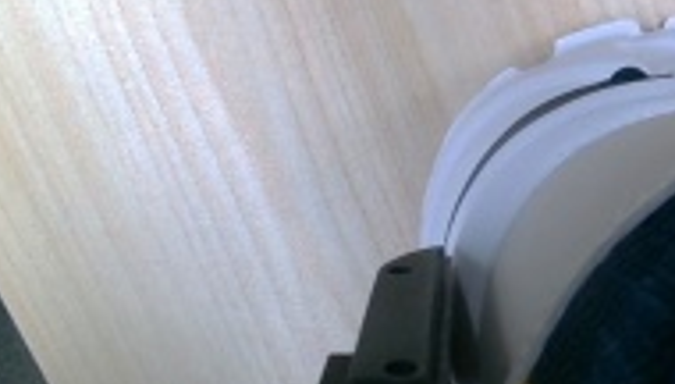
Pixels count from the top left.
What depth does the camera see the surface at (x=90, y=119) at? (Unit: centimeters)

16.6 cm

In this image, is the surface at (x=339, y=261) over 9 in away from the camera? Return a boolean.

False

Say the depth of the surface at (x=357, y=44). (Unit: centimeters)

14.5 cm

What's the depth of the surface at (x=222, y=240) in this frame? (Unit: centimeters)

16.2 cm

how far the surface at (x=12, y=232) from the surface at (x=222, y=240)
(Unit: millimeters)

49 mm

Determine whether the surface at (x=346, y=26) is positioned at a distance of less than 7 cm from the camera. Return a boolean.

False

